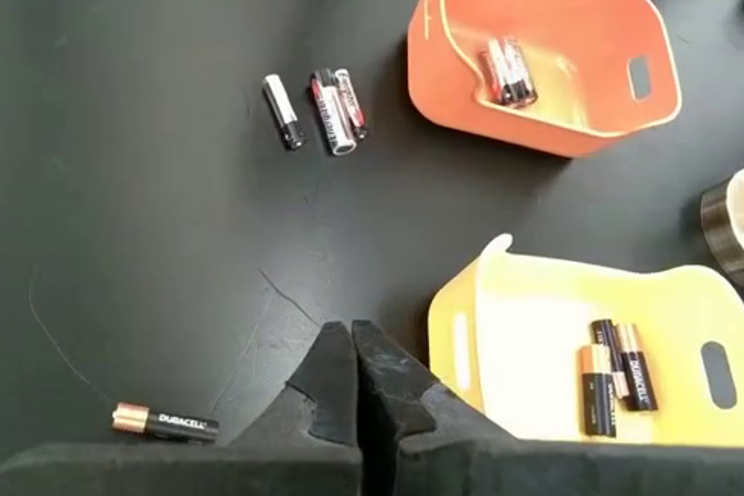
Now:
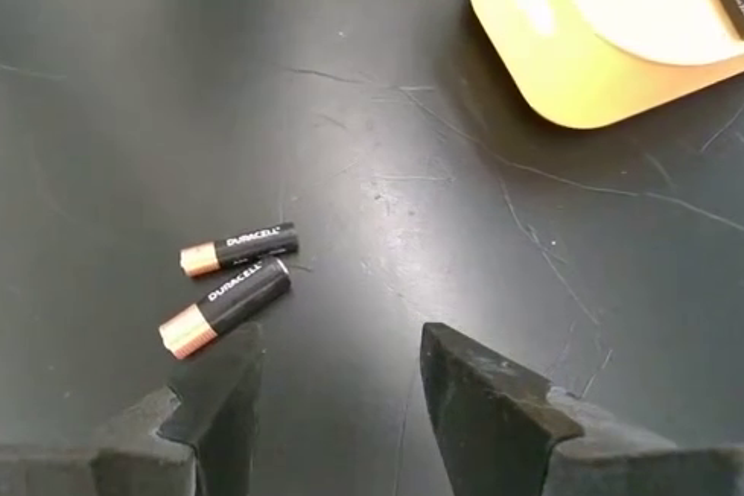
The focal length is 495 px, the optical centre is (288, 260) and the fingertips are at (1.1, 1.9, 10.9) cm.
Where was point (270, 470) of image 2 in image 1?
out of view
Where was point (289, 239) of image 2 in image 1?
[211, 435]
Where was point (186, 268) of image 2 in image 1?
[115, 419]
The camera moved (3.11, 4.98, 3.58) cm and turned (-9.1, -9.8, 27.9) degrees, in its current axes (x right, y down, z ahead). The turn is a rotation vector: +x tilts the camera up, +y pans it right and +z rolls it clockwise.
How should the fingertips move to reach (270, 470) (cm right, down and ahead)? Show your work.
Same point in image 1: out of view, so can't triangulate
Depth ≈ 17.2 cm
Right of the camera = (x − centre x) × depth ÷ focal length = (270 − 288) × 17.2 ÷ 495 = -0.6 cm
Down from the camera = (y − centre y) × depth ÷ focal length = (470 − 260) × 17.2 ÷ 495 = 7.3 cm
Offset = (right, down, depth) − fingertips = (-0.6, 7.3, 17.2) − (1.1, 1.9, 10.9) = (-1.7, 5.4, 6.3) cm
Between the fingers? no
